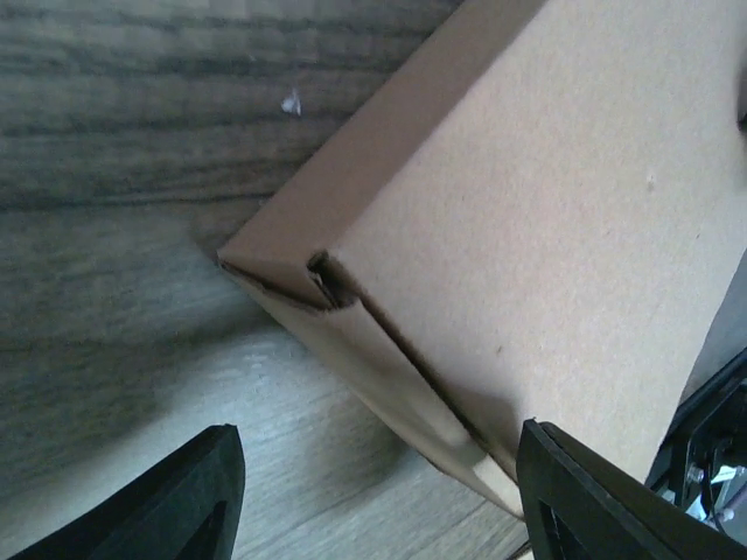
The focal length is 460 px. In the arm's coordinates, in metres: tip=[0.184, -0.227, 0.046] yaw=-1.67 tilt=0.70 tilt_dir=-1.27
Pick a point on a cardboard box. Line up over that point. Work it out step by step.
Cardboard box: at (509, 247)
Spot straight below the gripper: (289, 388)
Error right in the image: about 0.026 m
Error up in the image: about 0.041 m
Image right, in the arm's axes = (cos(yaw), sin(yaw)) = (cos(-1.67), sin(-1.67)) = (-0.099, -0.995)
Image up, in the arm's axes = (-sin(yaw), cos(yaw)) = (0.995, -0.099)
Move = error right * image right + error up * image up = 0.026 * (-0.099, -0.995) + 0.041 * (0.995, -0.099) = (0.038, -0.030) m
Goal = tip + move = (0.184, -0.227) + (0.038, -0.030) = (0.222, -0.257) m
Length of the move = sqrt(0.038^2 + (-0.030)^2) = 0.048 m
Lined up to begin with (within 0.02 m)? 0.048 >= 0.02, so no
